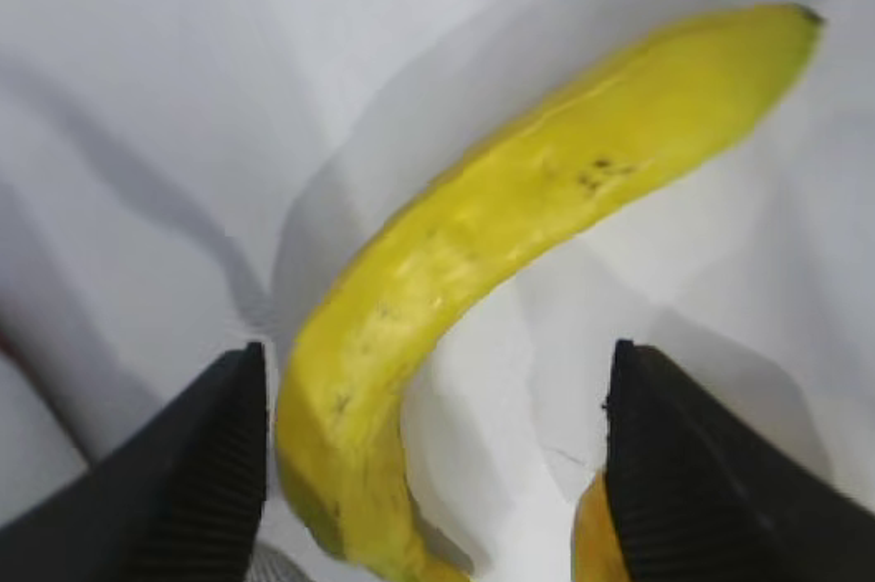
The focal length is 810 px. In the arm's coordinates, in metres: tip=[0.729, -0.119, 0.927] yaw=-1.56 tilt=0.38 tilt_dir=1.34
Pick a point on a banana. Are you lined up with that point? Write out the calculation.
Banana: pixel (521, 215)
Spot straight below the gripper: (544, 239)
Offset right in the picture ≈ -0.005 m
Offset up in the picture ≈ 0.006 m
Picture right, in the arm's axes = (cos(yaw), sin(yaw)) = (cos(-1.56), sin(-1.56)) = (0.011, -1.000)
Picture up, in the arm's axes = (-sin(yaw), cos(yaw)) = (1.000, 0.011)
Move = offset right * picture right + offset up * picture up = -0.005 * (0.011, -1.000) + 0.006 * (1.000, 0.011) = (0.006, 0.005) m
Goal = tip + move = (0.729, -0.119) + (0.006, 0.005) = (0.735, -0.114) m
Distance to move = sqrt(0.006^2 + 0.005^2) = 0.008 m
Lined up (within 0.02 m)? 0.008 < 0.02, so yes
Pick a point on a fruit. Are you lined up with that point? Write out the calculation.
Fruit: pixel (596, 576)
Spot straight below the gripper: (544, 239)
Offset right in the picture ≈ 0.019 m
Offset up in the picture ≈ -0.075 m
Picture right, in the arm's axes = (cos(yaw), sin(yaw)) = (cos(-1.56), sin(-1.56)) = (0.011, -1.000)
Picture up, in the arm's axes = (-sin(yaw), cos(yaw)) = (1.000, 0.011)
Move = offset right * picture right + offset up * picture up = 0.019 * (0.011, -1.000) + (-0.075) * (1.000, 0.011) = (-0.075, -0.020) m
Goal = tip + move = (0.729, -0.119) + (-0.075, -0.020) = (0.654, -0.139) m
Distance to move = sqrt((-0.075)^2 + (-0.020)^2) = 0.078 m
Lined up (within 0.02 m)? 0.078 >= 0.02, so no
